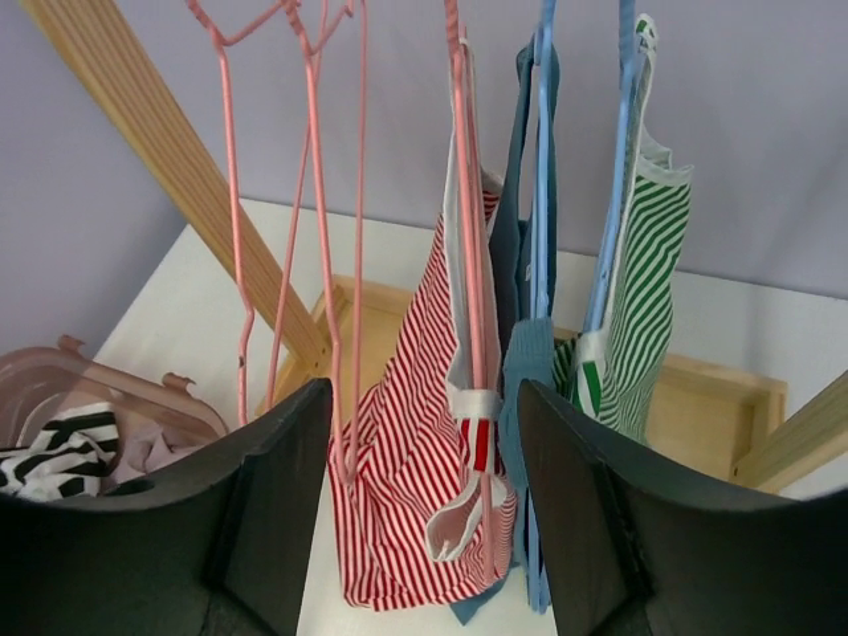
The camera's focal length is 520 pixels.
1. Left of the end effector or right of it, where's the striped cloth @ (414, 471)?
Left
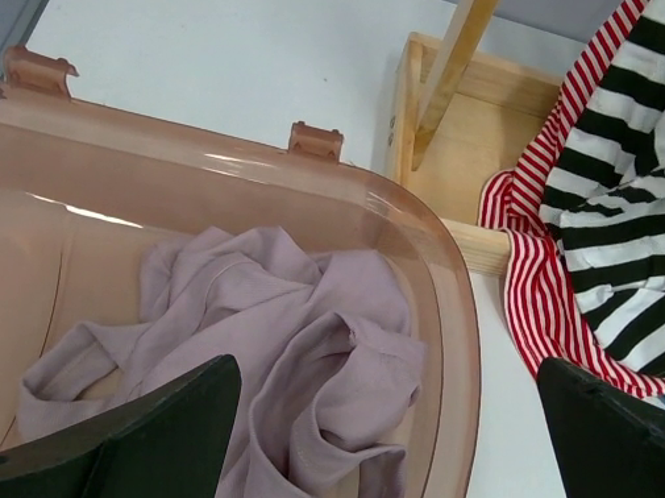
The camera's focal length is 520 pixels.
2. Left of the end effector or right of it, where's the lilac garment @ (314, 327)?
Left
